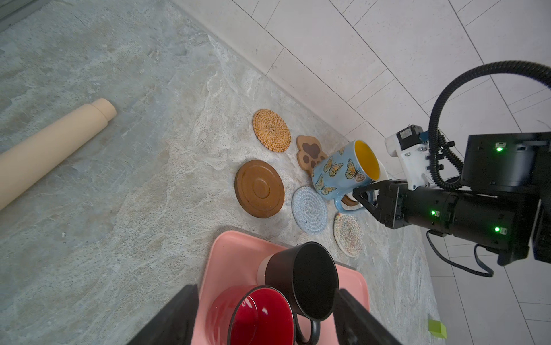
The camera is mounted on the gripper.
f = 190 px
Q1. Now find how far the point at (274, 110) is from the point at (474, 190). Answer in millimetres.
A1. 392 millimetres

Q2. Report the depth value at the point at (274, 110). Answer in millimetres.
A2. 493 millimetres

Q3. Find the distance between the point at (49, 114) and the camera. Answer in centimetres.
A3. 24.6 centimetres

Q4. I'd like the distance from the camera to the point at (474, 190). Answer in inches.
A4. 9.1 inches

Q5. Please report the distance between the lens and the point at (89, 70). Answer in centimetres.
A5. 28.9 centimetres

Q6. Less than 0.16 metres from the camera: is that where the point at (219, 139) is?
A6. no

